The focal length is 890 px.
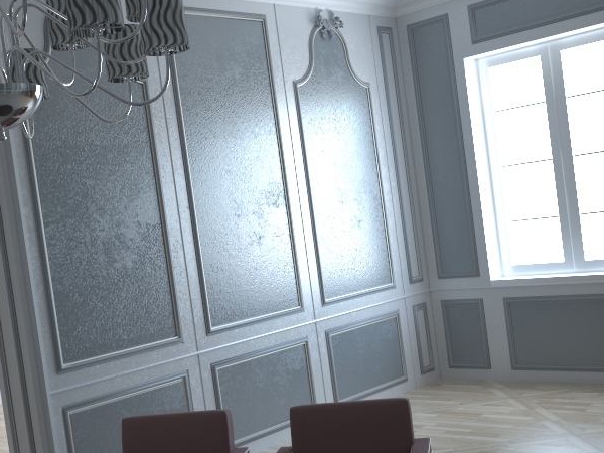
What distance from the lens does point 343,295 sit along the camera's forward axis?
588 centimetres

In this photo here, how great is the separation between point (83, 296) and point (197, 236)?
2.75ft

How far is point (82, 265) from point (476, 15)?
3.36m

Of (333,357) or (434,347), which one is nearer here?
(333,357)

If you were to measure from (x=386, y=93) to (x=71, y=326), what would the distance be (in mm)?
3136

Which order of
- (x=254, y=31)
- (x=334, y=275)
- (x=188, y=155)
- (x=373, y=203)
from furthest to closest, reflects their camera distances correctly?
(x=373, y=203) → (x=334, y=275) → (x=254, y=31) → (x=188, y=155)

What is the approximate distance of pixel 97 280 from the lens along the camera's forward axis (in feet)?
14.4

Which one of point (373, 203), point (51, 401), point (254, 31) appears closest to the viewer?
point (51, 401)

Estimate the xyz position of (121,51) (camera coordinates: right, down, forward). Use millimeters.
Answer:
(-496, -480, 2437)

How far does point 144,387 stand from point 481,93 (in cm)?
332

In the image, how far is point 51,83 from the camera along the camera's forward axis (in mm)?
4296

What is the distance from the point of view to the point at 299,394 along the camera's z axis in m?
5.47

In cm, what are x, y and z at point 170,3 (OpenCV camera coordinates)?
(-32, -54, 215)

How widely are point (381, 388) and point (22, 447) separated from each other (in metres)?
2.67

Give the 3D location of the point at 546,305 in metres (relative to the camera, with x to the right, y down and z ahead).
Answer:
(1.62, 0.53, 6.11)

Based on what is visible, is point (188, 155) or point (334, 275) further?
point (334, 275)

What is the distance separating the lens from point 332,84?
6001 mm

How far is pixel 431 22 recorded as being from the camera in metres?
6.45

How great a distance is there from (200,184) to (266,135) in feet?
2.15

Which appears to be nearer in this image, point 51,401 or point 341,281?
point 51,401

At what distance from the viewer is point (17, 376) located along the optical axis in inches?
164

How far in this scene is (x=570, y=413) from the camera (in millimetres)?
5265

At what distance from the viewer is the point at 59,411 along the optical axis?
415cm
